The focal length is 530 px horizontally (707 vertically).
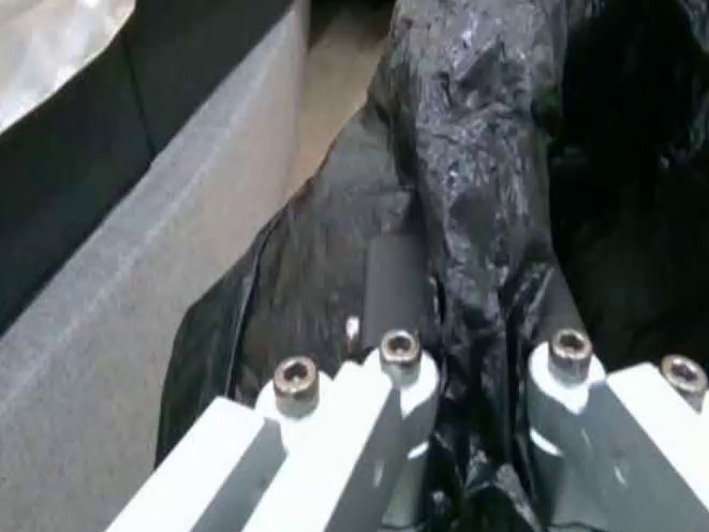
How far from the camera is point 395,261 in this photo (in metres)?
0.113

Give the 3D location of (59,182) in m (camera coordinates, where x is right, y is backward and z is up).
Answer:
(-0.195, -0.362, 0.042)

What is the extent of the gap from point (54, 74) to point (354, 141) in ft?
0.745

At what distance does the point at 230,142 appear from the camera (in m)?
0.528

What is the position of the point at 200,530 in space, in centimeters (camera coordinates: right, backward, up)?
(-2.0, -7.1, -2.6)

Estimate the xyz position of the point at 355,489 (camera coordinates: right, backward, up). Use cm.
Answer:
(0.0, -7.6, -2.4)

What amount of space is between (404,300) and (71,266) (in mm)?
339

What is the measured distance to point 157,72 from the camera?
45.0 cm

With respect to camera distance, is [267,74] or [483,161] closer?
[483,161]

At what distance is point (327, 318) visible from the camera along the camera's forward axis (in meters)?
0.132

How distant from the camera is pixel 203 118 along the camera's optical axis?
523 millimetres

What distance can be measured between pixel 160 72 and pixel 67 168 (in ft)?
0.393

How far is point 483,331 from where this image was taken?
10.1cm

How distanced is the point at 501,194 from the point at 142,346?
35.7 centimetres

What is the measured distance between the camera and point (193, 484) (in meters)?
0.075

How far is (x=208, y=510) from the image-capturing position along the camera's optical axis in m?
0.073

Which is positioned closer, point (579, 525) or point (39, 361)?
point (579, 525)

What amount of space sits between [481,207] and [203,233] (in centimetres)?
40.7

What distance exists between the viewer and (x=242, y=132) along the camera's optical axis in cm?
55.9

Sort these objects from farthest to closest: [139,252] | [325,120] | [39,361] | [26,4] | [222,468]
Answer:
[325,120] → [139,252] → [39,361] → [26,4] → [222,468]

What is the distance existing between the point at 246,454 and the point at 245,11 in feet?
1.900

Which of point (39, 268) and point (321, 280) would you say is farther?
point (39, 268)

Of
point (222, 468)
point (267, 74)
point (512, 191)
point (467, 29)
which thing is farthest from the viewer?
point (267, 74)
